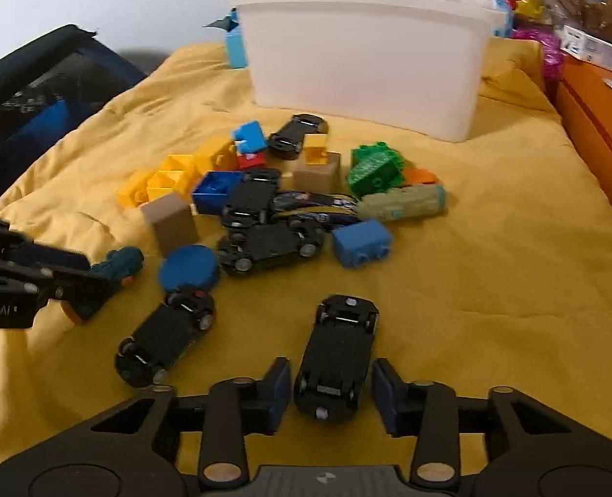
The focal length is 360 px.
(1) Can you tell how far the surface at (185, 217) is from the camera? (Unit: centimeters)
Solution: Approx. 23.7 cm
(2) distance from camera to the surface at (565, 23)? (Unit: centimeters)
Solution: Approx. 39.2 cm
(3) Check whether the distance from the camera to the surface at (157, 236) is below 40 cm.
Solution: Yep
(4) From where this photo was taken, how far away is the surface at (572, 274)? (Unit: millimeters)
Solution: Approx. 195 mm
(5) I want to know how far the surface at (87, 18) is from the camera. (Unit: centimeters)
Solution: Approx. 87.8 cm
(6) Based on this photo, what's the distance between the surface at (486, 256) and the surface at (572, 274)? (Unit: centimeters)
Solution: Approx. 6.5 cm
